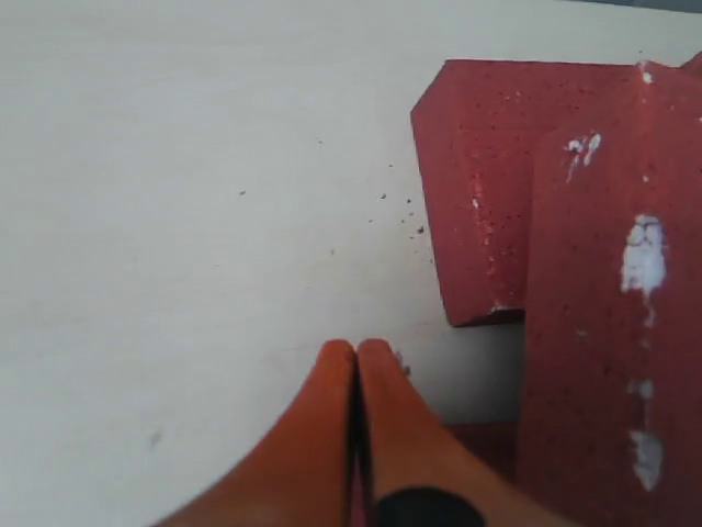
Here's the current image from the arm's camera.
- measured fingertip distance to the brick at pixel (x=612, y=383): 5.8cm.
